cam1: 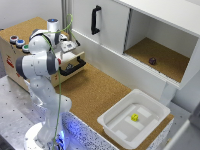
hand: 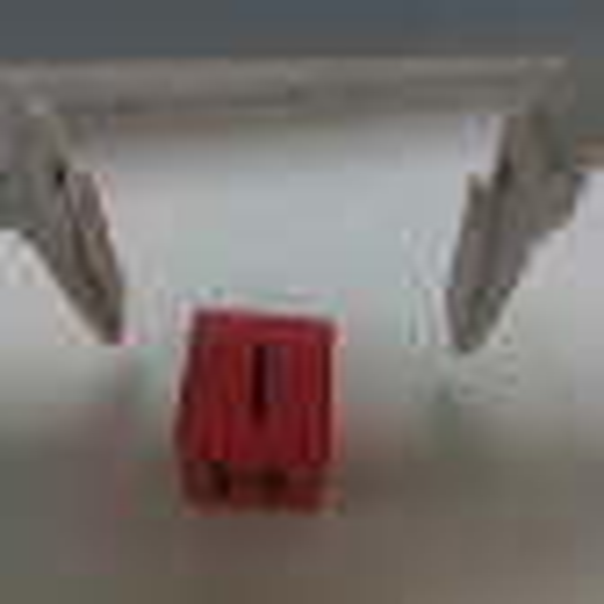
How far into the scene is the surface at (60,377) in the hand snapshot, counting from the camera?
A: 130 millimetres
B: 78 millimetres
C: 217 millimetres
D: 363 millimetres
C: 217 millimetres
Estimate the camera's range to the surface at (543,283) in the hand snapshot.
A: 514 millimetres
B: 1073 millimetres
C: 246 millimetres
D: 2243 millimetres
C: 246 millimetres
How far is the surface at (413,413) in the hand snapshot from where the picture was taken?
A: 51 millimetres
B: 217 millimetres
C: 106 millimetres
B: 217 millimetres
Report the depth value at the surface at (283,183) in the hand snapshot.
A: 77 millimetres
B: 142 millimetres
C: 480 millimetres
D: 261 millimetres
D: 261 millimetres
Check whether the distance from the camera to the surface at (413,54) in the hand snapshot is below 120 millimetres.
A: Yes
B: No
B: No
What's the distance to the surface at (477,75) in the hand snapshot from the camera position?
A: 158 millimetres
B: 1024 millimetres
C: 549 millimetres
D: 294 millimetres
D: 294 millimetres
